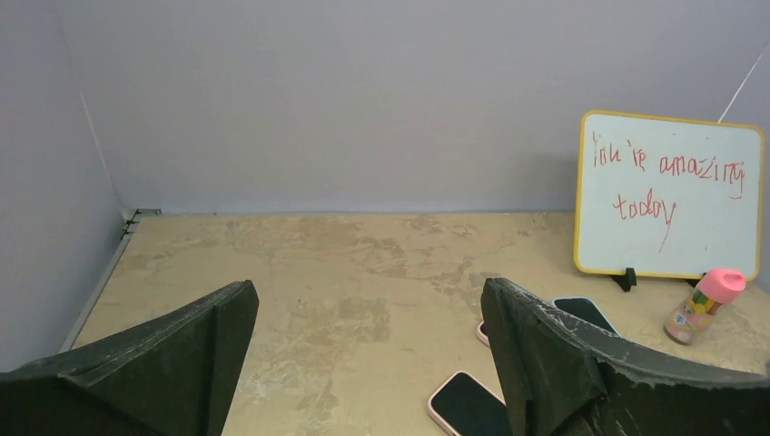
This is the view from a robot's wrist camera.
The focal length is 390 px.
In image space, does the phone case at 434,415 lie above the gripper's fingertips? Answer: no
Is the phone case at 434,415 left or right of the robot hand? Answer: right
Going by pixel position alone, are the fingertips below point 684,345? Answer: no
